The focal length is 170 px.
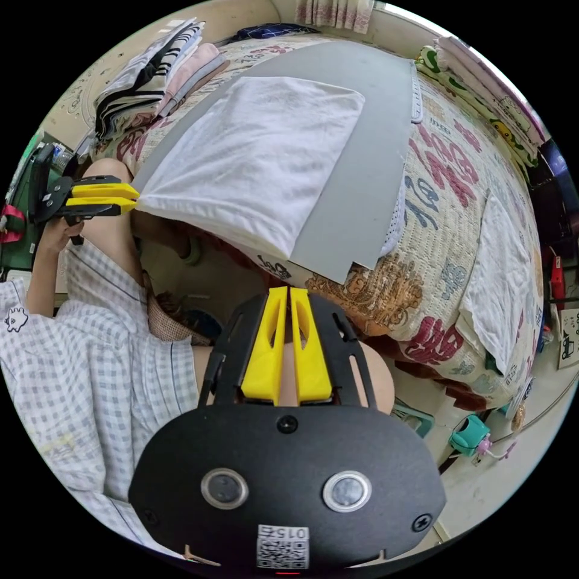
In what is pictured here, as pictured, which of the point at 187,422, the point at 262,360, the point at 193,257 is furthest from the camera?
the point at 193,257

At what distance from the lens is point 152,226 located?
0.469 m

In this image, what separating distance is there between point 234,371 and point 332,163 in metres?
0.336

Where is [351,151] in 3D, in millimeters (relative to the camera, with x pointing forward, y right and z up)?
(244, 117, 272)

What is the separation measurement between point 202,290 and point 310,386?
3.134 feet

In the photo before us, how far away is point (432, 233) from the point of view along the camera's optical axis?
0.257 m

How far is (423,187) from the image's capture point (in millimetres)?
263

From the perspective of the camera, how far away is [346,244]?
9.77 inches

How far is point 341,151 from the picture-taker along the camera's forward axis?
24.4cm

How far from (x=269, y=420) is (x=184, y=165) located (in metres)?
0.414

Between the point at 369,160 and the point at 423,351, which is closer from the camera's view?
the point at 369,160

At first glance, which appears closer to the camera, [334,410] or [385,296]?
[334,410]

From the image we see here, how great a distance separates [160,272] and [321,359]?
1.173 meters

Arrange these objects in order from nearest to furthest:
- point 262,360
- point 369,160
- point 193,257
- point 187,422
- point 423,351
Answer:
point 187,422, point 262,360, point 369,160, point 423,351, point 193,257

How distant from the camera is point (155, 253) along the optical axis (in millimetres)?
885

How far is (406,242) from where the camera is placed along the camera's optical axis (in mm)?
264

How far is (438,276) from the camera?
0.259 m

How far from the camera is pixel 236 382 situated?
6.2cm

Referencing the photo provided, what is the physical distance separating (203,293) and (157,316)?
0.441 m

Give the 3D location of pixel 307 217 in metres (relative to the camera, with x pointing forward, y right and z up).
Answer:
(0.250, 0.028, 0.121)

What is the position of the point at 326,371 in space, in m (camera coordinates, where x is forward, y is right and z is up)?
(0.066, 0.015, -0.032)

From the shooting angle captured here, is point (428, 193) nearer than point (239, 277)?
Yes

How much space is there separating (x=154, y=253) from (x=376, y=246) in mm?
1227
